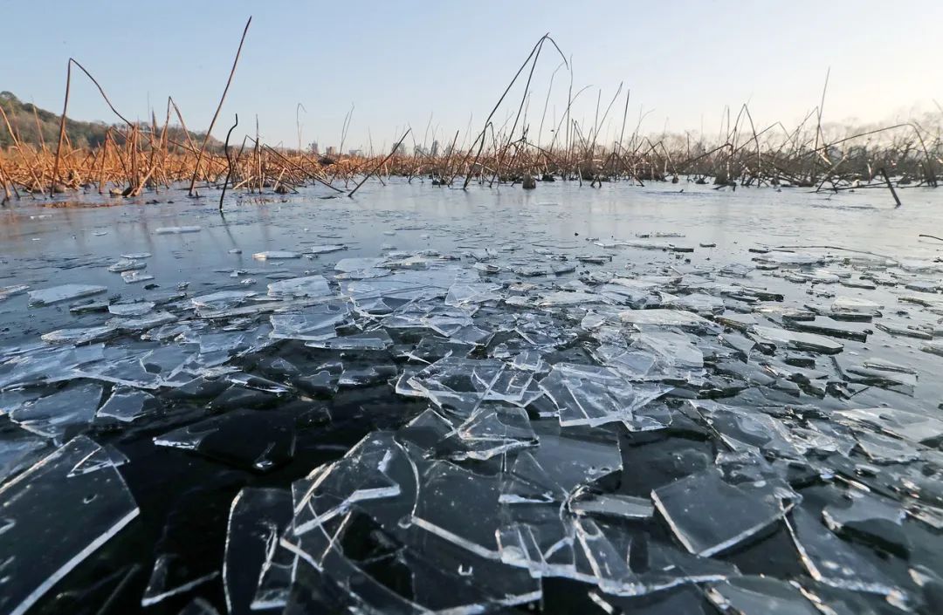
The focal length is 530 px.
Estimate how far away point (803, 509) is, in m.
0.48
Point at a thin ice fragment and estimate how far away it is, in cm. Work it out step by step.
Location: (718, 510)
Endpoints: (659, 512), (789, 507)
Apparent span = √((789 - 659)² + (512 - 507)²) = 130 px
Actual span ≈ 11.7 cm
Distance from the camera = focal length × actual span / apparent span = 530 × 11.7 / 130 = 47.7 cm
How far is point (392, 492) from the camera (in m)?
0.48
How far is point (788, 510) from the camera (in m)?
0.48
